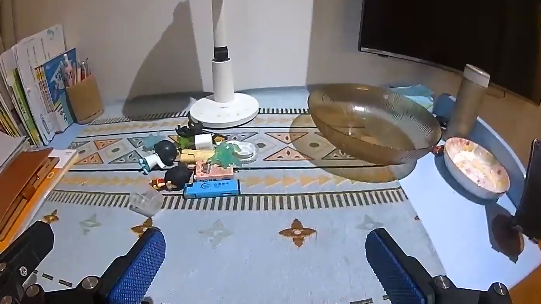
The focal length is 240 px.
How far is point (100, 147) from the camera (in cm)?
43.8
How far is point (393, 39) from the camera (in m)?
0.42
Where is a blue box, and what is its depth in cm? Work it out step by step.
Location: (229, 187)
Endpoints: (183, 191), (239, 186)
Span in the image = √((239 - 183)² + (191 - 186)²) = 56 px
Actual span ≈ 8.1 cm
Distance = focal length · actual span / span in the image = 240 · 8.1 / 56 = 34.7 cm
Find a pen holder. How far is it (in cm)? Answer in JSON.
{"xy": [84, 97], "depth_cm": 49.7}
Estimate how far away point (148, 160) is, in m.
0.37
